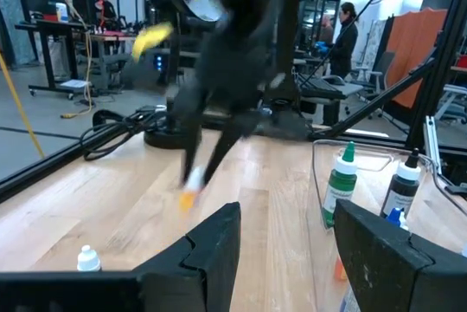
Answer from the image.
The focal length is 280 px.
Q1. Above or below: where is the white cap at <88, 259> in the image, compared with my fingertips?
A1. Below

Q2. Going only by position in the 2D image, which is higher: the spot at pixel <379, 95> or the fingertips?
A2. The spot at pixel <379, 95>

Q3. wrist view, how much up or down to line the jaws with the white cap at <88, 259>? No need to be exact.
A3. Down 11 centimetres

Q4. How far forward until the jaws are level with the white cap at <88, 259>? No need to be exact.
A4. 10 centimetres

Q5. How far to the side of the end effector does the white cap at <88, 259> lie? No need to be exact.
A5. Left 16 centimetres

